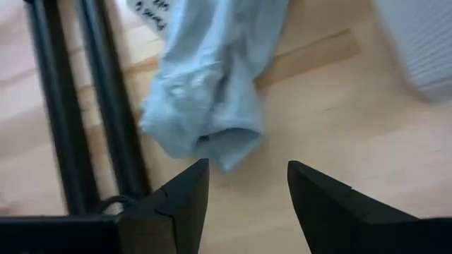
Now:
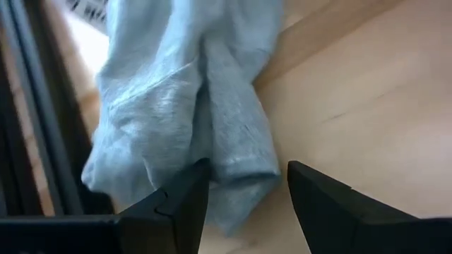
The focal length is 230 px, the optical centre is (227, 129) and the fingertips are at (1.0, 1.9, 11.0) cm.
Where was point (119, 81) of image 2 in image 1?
[171, 63]
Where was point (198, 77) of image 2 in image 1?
[221, 71]
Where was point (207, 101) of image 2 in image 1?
[224, 87]
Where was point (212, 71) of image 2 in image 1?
[231, 69]
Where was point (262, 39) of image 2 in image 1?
[262, 56]
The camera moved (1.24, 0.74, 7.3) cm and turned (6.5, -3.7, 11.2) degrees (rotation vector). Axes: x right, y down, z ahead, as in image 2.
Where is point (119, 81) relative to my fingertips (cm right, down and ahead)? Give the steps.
Same point in image 1: (171, 63)
Lens distortion: small
Without the rotation = (171, 63) rotated by (-6.5, 3.7, -11.2) degrees = (179, 101)
Shift in x = 179 - 119 = 60 px
Pixels from centre = 179 - 227 = -48 px
Depth = (focal length × move right - pixels from centre × move ahead) / shift = (230 × 1.24 - (-48) × 7.3) / 60 = (285.2 - (-350.4)) / 60 = 635.6 / 60 = 10.6 cm
Right of the camera = (x - centre x) × depth / focal length = (119 - 227) × 10.6 / 230 = -5.0 cm
Down from the camera = (y - centre y) × depth / focal length = (81 - 129) × 10.6 / 230 = -2.2 cm
Offset = (right, down, depth) - fingertips = (-5.0, -2.2, 10.6) - (1.0, 1.9, 11.0) = (-6.0, -4.1, -0.4) cm
Would the fingertips close on that exact spot? no
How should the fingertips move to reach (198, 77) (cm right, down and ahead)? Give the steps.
Same point in image 1: (221, 71)
Lens distortion: small
Without the rotation = (221, 71) rotated by (-6.5, 3.7, -11.2) degrees = (227, 99)
Shift in x = 227 - 198 = 29 px
Pixels from centre = 227 - 227 = 0 px
Depth = (focal length × move right - pixels from centre × move ahead) / shift = (230 × 1.24 - 0 × 7.3) / 29 = (285.2 - 0) / 29 = 285.2 / 29 = 9.8 cm
Right of the camera = (x - centre x) × depth / focal length = (198 - 227) × 9.8 / 230 = -1.2 cm
Down from the camera = (y - centre y) × depth / focal length = (77 - 129) × 9.8 / 230 = -2.2 cm
Offset = (right, down, depth) - fingertips = (-1.2, -2.2, 9.8) - (1.0, 1.9, 11.0) = (-2.2, -4.1, -1.2) cm
Would the fingertips close on that exact spot? no
